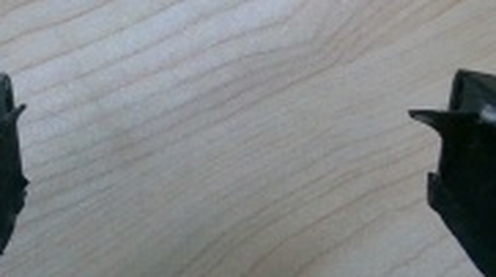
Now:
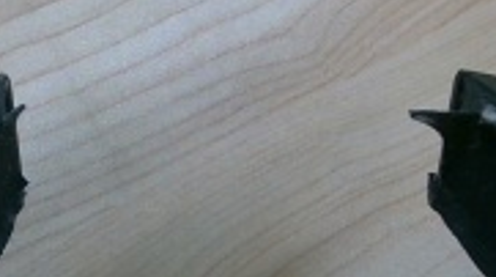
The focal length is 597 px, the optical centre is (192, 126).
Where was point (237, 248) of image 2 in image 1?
[235, 225]
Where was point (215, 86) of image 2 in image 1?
[216, 71]
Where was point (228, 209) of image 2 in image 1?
[227, 189]
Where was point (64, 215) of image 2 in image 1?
[69, 192]
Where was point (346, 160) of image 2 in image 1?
[343, 143]
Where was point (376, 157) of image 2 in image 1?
[372, 141]
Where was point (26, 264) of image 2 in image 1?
[32, 238]
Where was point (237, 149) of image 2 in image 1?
[236, 131]
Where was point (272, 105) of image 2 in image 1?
[271, 90]
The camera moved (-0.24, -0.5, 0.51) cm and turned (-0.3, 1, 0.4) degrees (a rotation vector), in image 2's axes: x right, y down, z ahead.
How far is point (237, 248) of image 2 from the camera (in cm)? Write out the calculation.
Match in image 1: (235, 225)
Lens distortion: small
With the camera's turn undone = (235, 225) rotated by (0.3, -1, -0.4) degrees = (225, 221)
Parallax in y = 221 - 248 = -27 px
Pixels from centre = 221 - 126 = 95 px
Depth = (focal length * move down - pixels from centre * move ahead) / parallax = (597 * (-0.5) - 95 * 0.51) / (-27) = (-298.5 - 48.45) / (-27) = -346.95 / (-27) = 12.8 cm
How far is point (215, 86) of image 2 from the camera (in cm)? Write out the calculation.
Match in image 1: (216, 71)
Lens distortion: small
With the camera's turn undone = (216, 71) rotated by (0.3, -1, -0.4) degrees = (205, 68)
Parallax in y = 68 - 86 = -18 px
Pixels from centre = 68 - 126 = -58 px
Depth = (focal length * move down - pixels from centre * move ahead) / parallax = (597 * (-0.5) - (-58) * 0.51) / (-18) = (-298.5 - (-29.58)) / (-18) = -268.92 / (-18) = 14.9 cm
